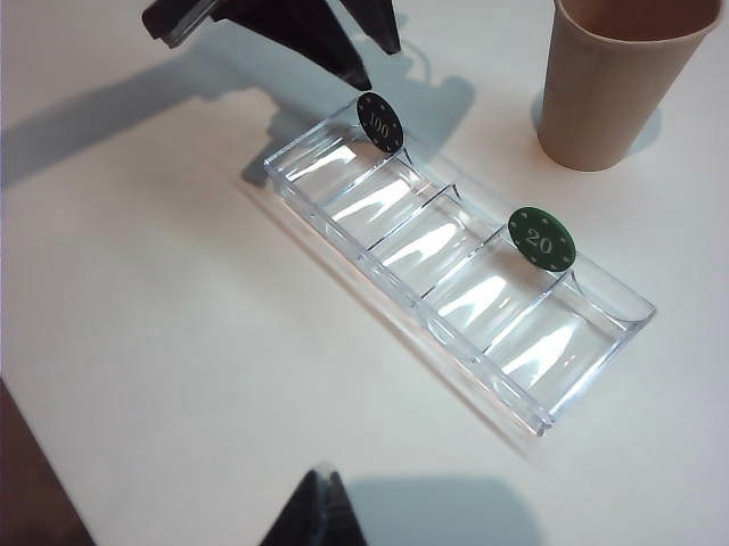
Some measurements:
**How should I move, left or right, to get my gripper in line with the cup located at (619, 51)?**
right

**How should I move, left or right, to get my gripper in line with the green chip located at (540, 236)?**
right

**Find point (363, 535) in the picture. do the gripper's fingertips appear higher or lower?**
higher

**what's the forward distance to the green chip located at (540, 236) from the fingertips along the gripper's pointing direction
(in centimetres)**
16.9 cm

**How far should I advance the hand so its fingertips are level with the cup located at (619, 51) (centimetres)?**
18.7 cm

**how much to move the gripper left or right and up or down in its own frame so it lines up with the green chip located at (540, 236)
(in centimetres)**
right by 9.0 cm, then down by 3.8 cm

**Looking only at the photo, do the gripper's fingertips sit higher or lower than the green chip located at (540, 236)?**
lower

